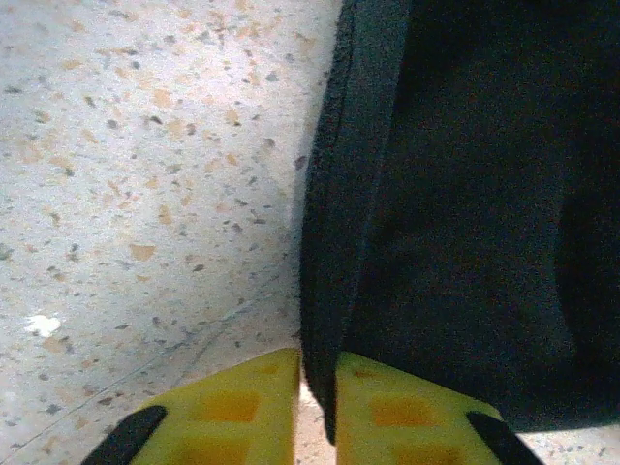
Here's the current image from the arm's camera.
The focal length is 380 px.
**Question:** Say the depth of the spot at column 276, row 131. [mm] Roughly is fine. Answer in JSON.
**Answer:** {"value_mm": 90}

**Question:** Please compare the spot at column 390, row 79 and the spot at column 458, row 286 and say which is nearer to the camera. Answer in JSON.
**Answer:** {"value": "spot at column 390, row 79"}

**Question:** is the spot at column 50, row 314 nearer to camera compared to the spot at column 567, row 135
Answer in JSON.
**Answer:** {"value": true}

